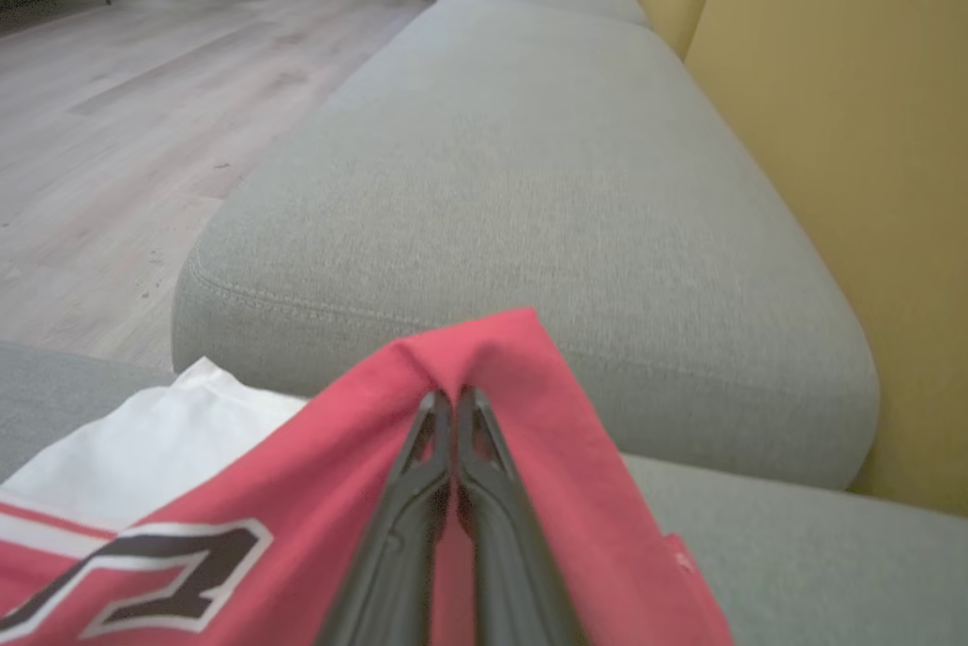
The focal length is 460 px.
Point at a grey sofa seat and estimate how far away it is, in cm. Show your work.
Pixel: (521, 172)
Opposite edges: (255, 169), (827, 273)
Size in pixels = sqrt((827 - 255)^2 + (273 - 169)^2) = 581 px
Physical size ≈ 50.3 cm
Depth = focal length * physical size / size in pixels = 460 * 50.3 / 581 = 39.8 cm
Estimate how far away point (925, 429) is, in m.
0.33
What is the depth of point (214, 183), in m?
1.05
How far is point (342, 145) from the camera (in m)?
0.42
